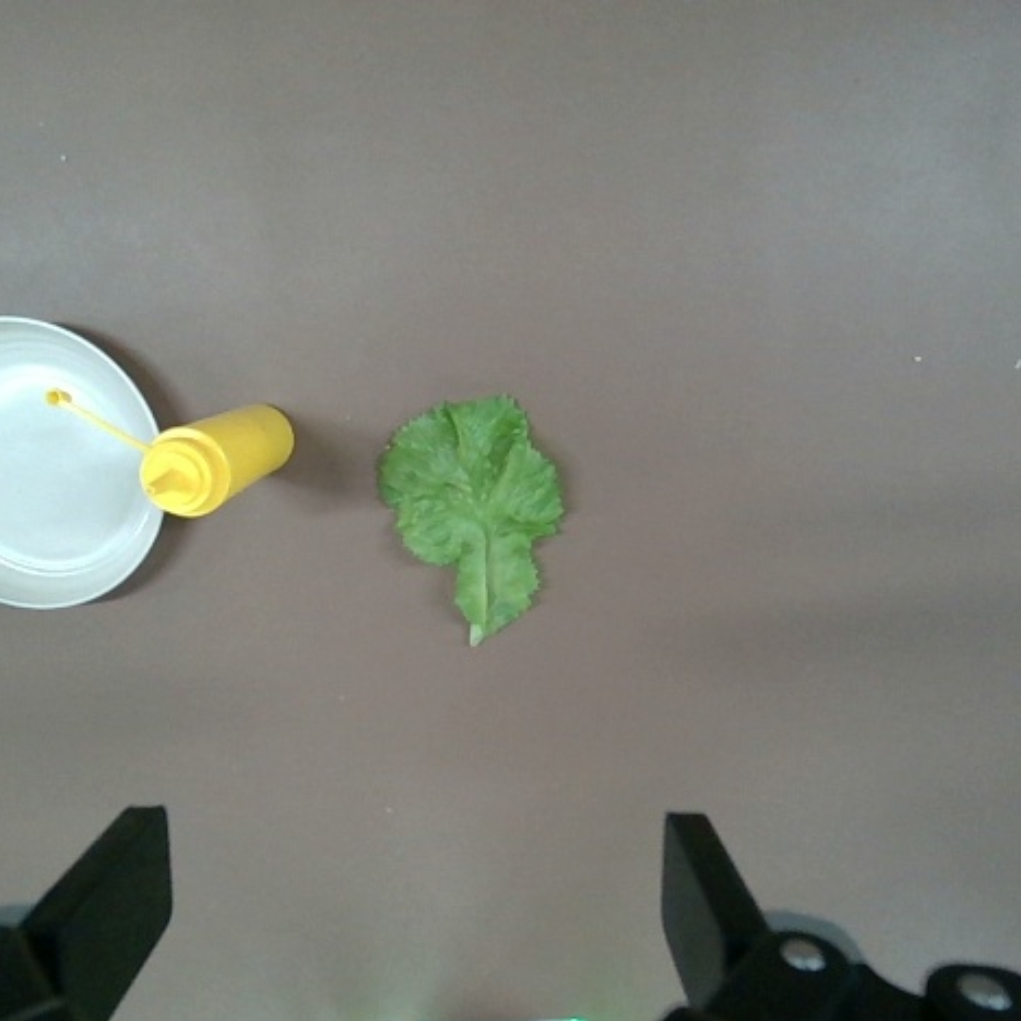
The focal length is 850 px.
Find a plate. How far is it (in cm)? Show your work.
Location: (18, 499)
Edges: (11, 319), (26, 606)
Apparent size = √((26 − 11)² + (606 − 319)²) = 287 px
Physical size ≈ 19.8 cm
Distance from the camera = focal length × physical size / apparent size = 850 × 19.8 / 287 = 58.6 cm
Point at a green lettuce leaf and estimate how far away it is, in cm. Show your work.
Location: (471, 490)
Edges: (427, 411), (532, 599)
Apparent size = √((532 − 427)² + (599 − 411)²) = 215 px
Physical size ≈ 14.7 cm
Distance from the camera = focal length × physical size / apparent size = 850 × 14.7 / 215 = 58.1 cm
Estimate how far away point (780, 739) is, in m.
0.609
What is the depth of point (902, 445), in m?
0.558
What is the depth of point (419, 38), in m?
0.516
